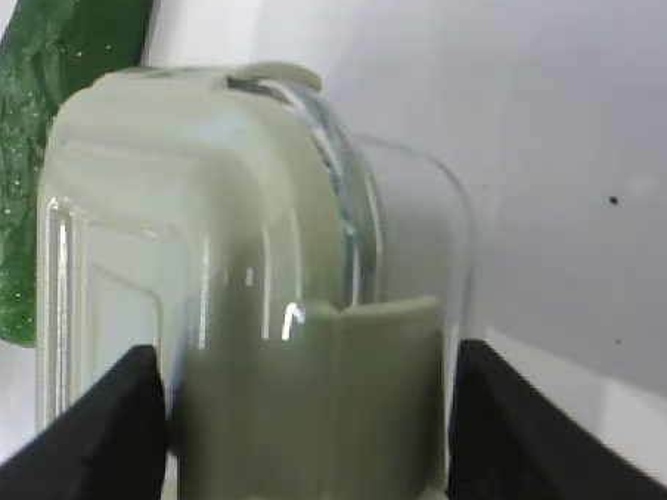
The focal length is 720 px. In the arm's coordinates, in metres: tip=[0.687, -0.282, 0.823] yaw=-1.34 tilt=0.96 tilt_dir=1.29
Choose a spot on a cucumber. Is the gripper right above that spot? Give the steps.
Cucumber: pixel (77, 24)
Where the gripper would land: (301, 391)
Error right in the image ≈ -0.137 m
Error up in the image ≈ 0.095 m
Image right, in the arm's axes = (cos(yaw), sin(yaw)) = (cos(-1.34), sin(-1.34)) = (0.229, -0.973)
Image up, in the arm's axes = (-sin(yaw), cos(yaw)) = (0.973, 0.229)
Move = error right * image right + error up * image up = -0.137 * (0.229, -0.973) + 0.095 * (0.973, 0.229) = (0.061, 0.155) m
New position = tip + move = (0.687, -0.282) + (0.061, 0.155) = (0.748, -0.127) m
Length of the move = sqrt(0.061^2 + 0.155^2) = 0.167 m
Lined up (within 0.02 m)? 0.167 >= 0.02, so no
